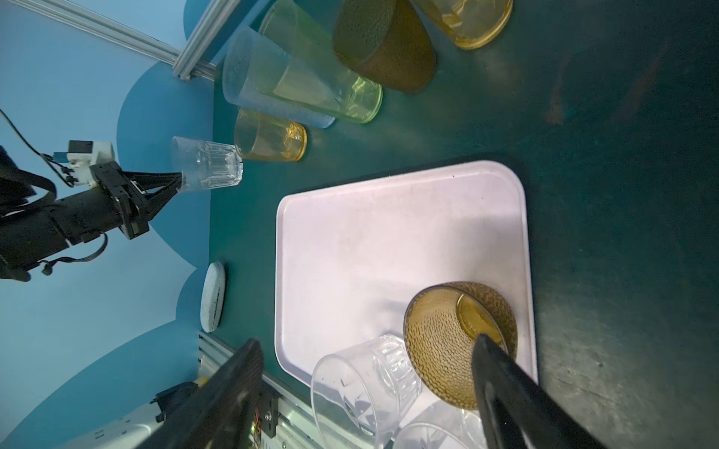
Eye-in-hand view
For the jaws to reach the short amber tumbler seen at 270,136, they need to travel thirteen centimetres left, one centimetre up and thirty-two centimetres forward.
The approach-axis offset between the TCP and the flat pale pink-lilac rectangular tray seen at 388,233 is twenty centimetres.
Counting only the direction the gripper points, the brown dimpled tumbler seen at 439,341 is ahead of the jaw tips by eight centimetres.
